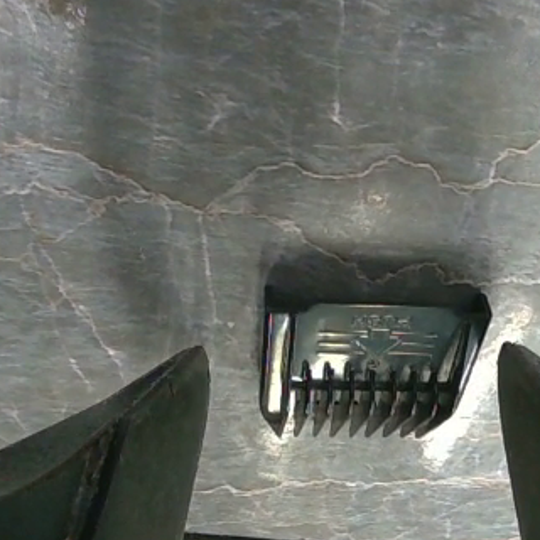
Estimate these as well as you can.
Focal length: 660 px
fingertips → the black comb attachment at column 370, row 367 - 4 mm
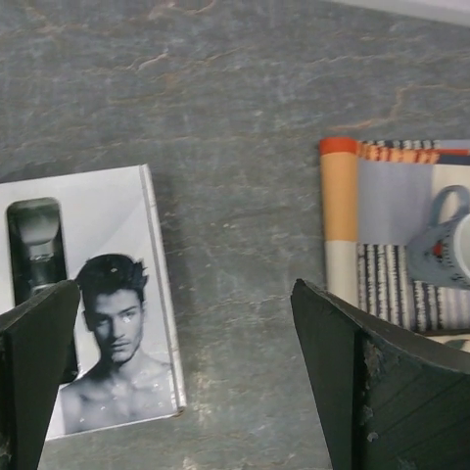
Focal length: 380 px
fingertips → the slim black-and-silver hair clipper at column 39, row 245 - 203 mm
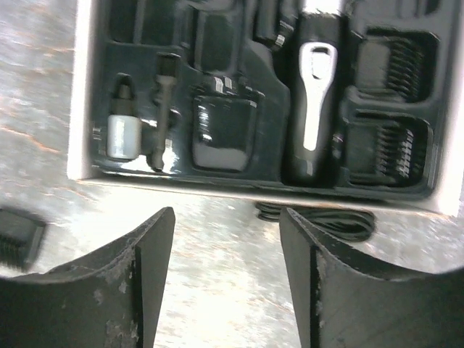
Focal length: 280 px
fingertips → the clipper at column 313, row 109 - 109 mm
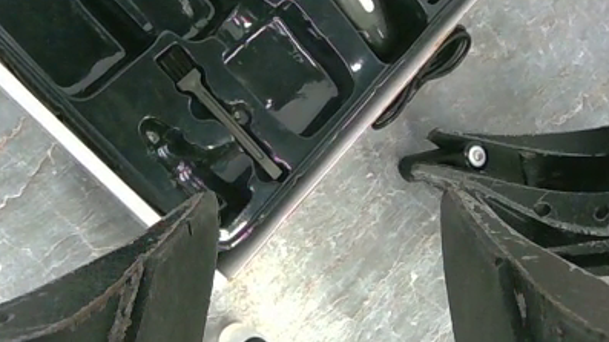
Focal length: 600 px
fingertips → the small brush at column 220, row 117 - 153 mm
